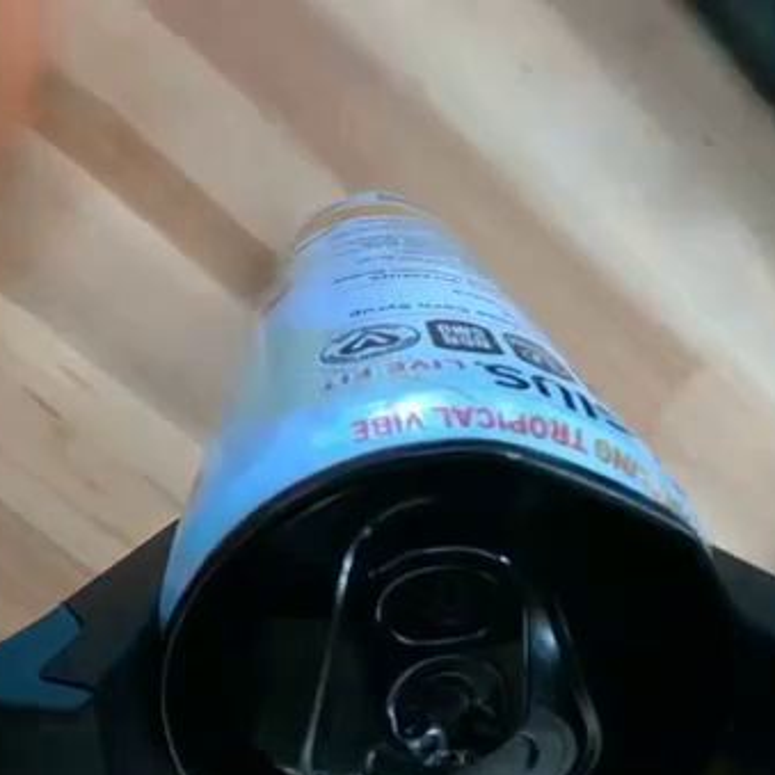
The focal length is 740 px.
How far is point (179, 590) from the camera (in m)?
0.072
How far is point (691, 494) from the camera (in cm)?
25.8
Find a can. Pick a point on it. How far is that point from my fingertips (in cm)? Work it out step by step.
Where the fingertips would meet: pixel (418, 538), depth ≈ 10.9 cm
Can: pixel (394, 659), depth ≈ 7.3 cm
Forward = object depth − fingertip depth = 7.3 − 10.9 = -3.6 cm
Right of the fingertips ≈ -0.6 cm
Down from the fingertips ≈ 0.6 cm
Total distance = √(forward² + right² + down²) = √((-3.6)² + (-0.6)² + 0.6²) = 3.7 cm
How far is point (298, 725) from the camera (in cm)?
7.6
